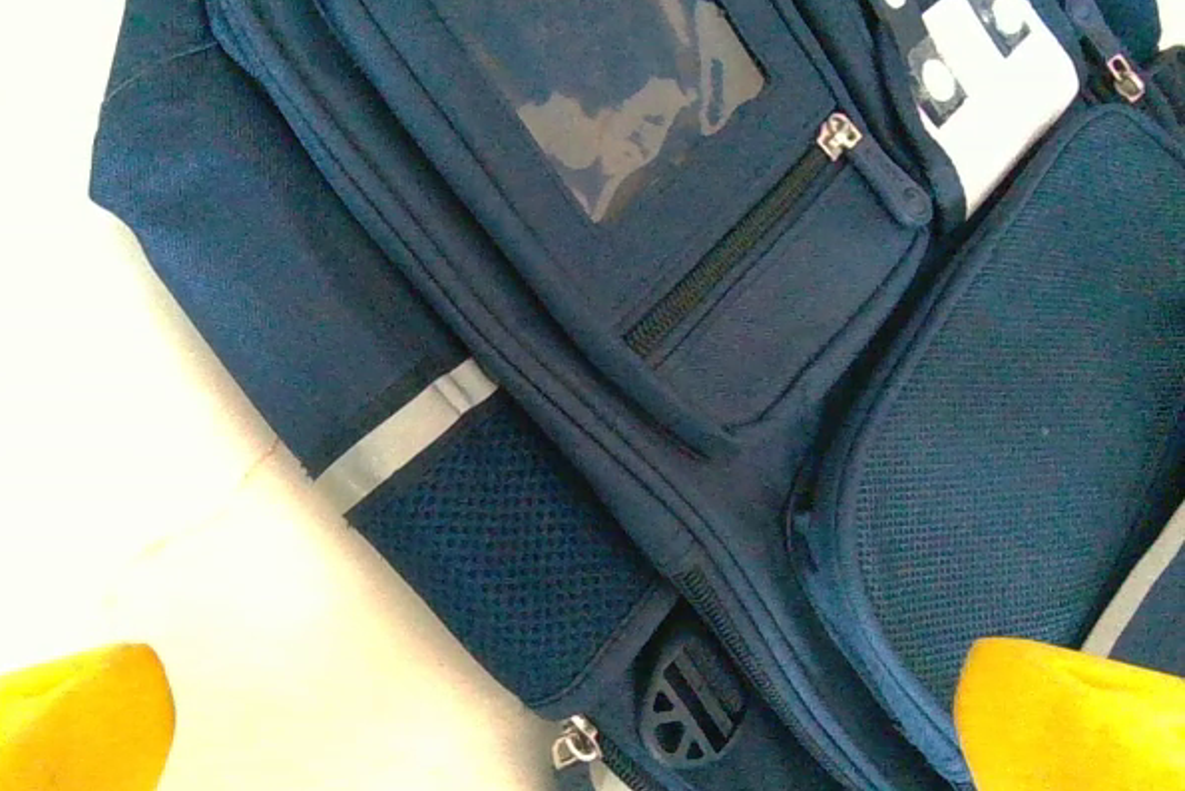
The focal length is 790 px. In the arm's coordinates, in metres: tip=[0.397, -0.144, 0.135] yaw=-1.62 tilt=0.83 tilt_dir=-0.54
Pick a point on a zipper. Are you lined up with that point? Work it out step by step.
Zipper: pixel (837, 142)
Where the gripper would land if lowered vertically: (347, 644)
Error right in the picture ≈ 0.113 m
Error up in the picture ≈ 0.132 m
Picture right, in the arm's axes = (cos(yaw), sin(yaw)) = (cos(-1.62), sin(-1.62)) = (-0.049, -0.999)
Picture up, in the arm's axes = (-sin(yaw), cos(yaw)) = (0.999, -0.049)
Move = error right · picture right + error up · picture up = 0.113 · (-0.049, -0.999) + 0.132 · (0.999, -0.049) = (0.126, -0.119) m
Goal = tip + move = (0.397, -0.144) + (0.126, -0.119) = (0.523, -0.263) m
Distance to move = √(0.126² + (-0.119)²) = 0.173 m
Lined up (within 0.02 m)? 0.173 ≥ 0.02, so no
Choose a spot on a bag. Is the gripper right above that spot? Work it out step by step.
Bag: pixel (815, 413)
Where the gripper would land if lowered vertically: (347, 644)
Error right in the picture ≈ 0.108 m
Error up in the picture ≈ 0.057 m
Picture right, in the arm's axes = (cos(yaw), sin(yaw)) = (cos(-1.62), sin(-1.62)) = (-0.049, -0.999)
Picture up, in the arm's axes = (-sin(yaw), cos(yaw)) = (0.999, -0.049)
Move = error right · picture right + error up · picture up = 0.108 · (-0.049, -0.999) + 0.057 · (0.999, -0.049) = (0.052, -0.111) m
Goal = tip + move = (0.397, -0.144) + (0.052, -0.111) = (0.449, -0.255) m
Distance to move = √(0.052² + (-0.111)²) = 0.123 m
Lined up (within 0.02 m)? 0.123 ≥ 0.02, so no
